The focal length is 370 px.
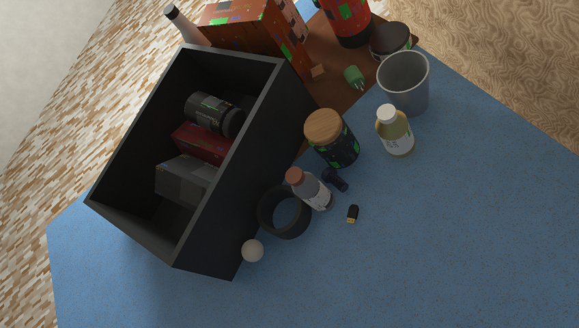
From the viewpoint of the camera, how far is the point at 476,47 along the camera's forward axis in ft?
2.915

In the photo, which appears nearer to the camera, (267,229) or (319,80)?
(267,229)

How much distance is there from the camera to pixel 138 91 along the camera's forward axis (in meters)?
2.360

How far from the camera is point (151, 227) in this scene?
2.569 feet

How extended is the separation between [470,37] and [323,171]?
52.5cm

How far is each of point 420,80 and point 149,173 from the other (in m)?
0.609

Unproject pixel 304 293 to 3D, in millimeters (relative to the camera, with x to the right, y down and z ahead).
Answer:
(26, 227, 644)

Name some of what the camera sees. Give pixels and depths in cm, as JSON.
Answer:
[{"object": "ball", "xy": [252, 250], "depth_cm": 67.9}, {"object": "box", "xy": [254, 31], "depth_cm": 71.2}, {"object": "jar", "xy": [331, 138], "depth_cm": 61.3}]

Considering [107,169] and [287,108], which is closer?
[287,108]

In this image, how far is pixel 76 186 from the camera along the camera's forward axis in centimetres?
224.5

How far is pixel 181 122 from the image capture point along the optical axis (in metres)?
0.868

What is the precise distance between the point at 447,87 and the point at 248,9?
0.402 m

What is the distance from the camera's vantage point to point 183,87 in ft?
2.764

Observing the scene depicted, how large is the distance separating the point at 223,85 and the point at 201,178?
0.306 metres

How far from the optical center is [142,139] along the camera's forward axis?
0.798 m

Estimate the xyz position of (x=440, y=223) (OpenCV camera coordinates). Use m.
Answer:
(0.244, 0.096, 0.590)

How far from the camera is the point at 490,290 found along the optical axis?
0.525 m

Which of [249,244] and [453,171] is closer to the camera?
[453,171]
